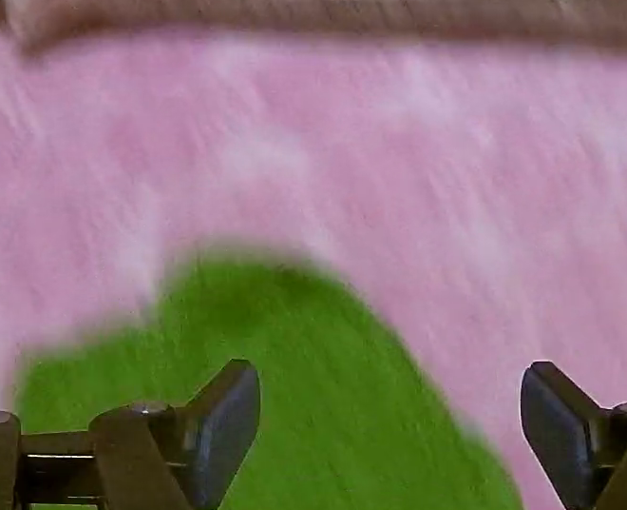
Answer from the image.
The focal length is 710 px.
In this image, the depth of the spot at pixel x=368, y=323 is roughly 426 millimetres.
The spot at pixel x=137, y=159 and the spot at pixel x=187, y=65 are 118 millimetres apart.
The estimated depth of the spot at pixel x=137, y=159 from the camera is 547 millimetres.
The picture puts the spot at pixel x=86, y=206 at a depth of 519 millimetres.
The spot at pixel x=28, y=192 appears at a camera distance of 537 millimetres.
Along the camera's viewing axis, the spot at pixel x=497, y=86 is 550 millimetres out.
